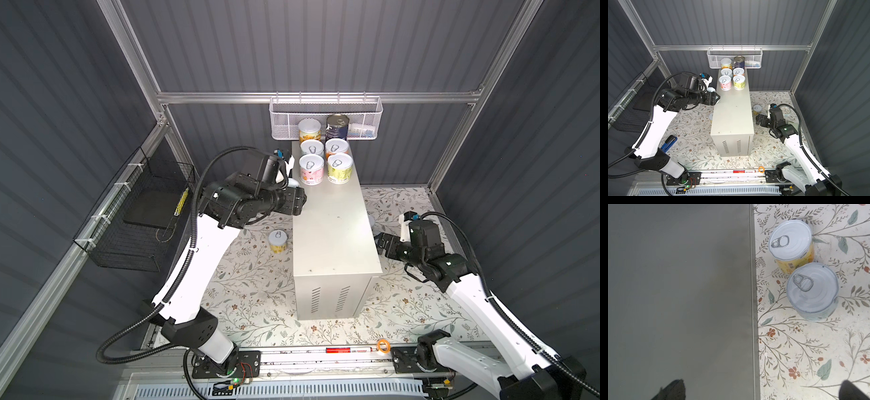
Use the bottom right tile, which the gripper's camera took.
TCP to the yellow can at column 791, row 247, side/vertical/depth components in inches?
You'd move 2.1 in to the right, 1.6 in up and 8.5 in forward.
What is the forward (approach-axis) distance from the jaw tips to the grey-blue can at column 813, row 290 in inches?
Something like 6.0 in.
To grab the grey-blue can at column 813, row 290, do I steer left or right?
Right for the grey-blue can at column 813, row 290.
